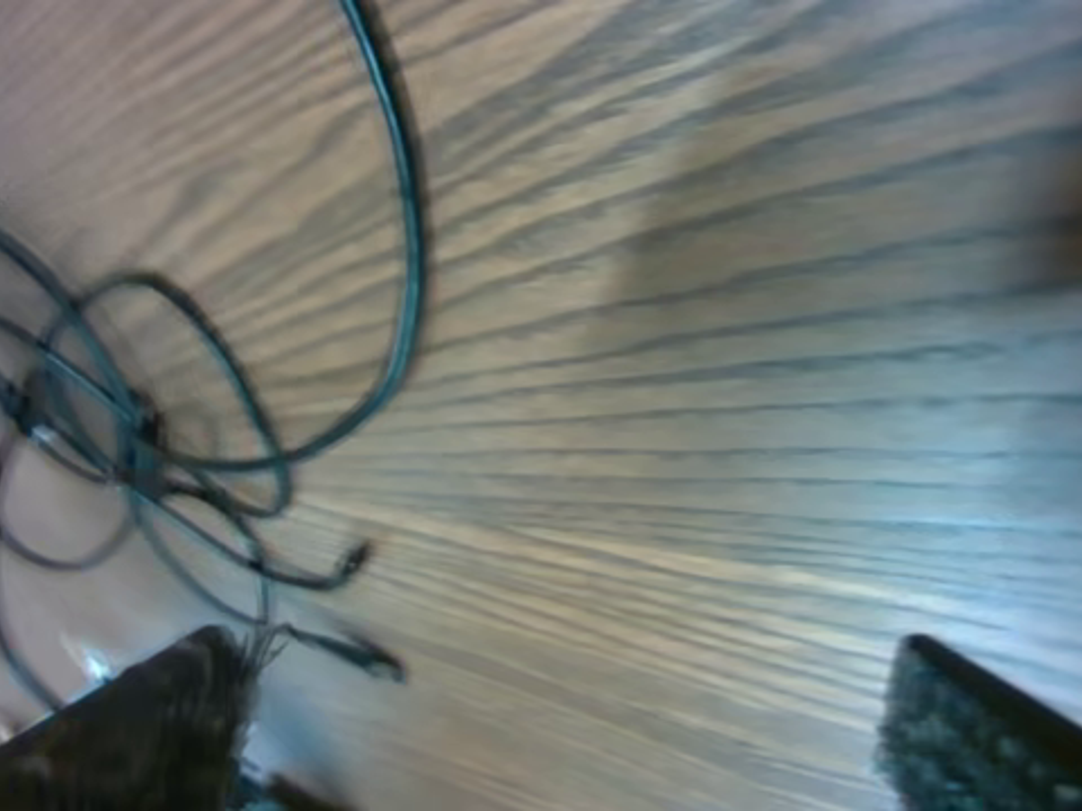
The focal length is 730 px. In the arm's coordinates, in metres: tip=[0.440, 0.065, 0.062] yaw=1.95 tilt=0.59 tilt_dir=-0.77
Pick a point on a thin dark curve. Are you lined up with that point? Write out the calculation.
Thin dark curve: at (127, 460)
Where the gripper would land: (765, 396)
Gap right in the image: about -0.317 m
Gap up in the image: about -0.166 m
Image right, in the arm's axes = (cos(yaw), sin(yaw)) = (cos(1.95), sin(1.95)) = (-0.370, 0.929)
Image up, in the arm's axes = (-sin(yaw), cos(yaw)) = (-0.929, -0.370)
Move = gap right * image right + gap up * image up = -0.317 * (-0.370, 0.929) + (-0.166) * (-0.929, -0.370) = (0.272, -0.233) m
Target = tip + move = (0.440, 0.065) + (0.272, -0.233) = (0.712, -0.168) m
Distance to move = sqrt(0.272^2 + (-0.233)^2) = 0.358 m
Lined up (within 0.02 m)? 0.358 >= 0.02, so no
